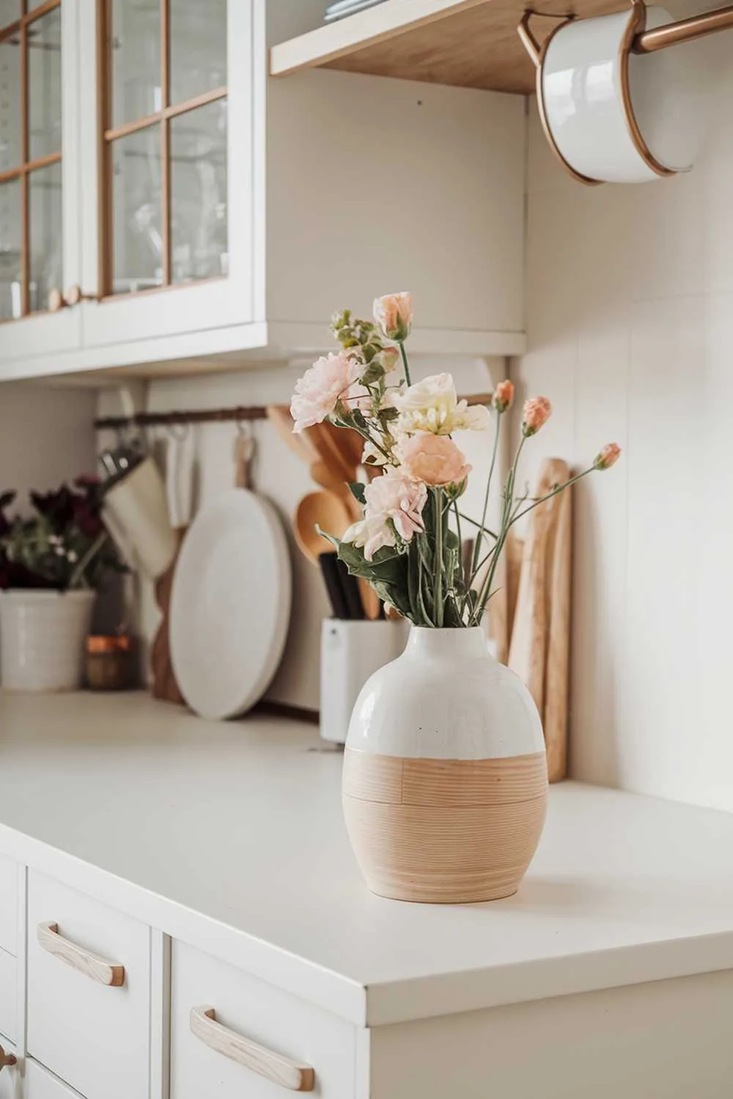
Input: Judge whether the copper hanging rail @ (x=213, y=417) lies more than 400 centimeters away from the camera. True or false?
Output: False.
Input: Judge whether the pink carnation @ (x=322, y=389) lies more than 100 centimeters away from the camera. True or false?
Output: True.
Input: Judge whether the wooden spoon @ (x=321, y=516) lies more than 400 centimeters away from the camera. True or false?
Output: False.
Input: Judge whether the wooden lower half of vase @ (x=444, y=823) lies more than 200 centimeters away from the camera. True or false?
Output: False.
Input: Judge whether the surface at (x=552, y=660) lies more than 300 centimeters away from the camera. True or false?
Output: False.
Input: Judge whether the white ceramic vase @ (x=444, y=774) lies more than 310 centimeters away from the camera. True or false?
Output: False.
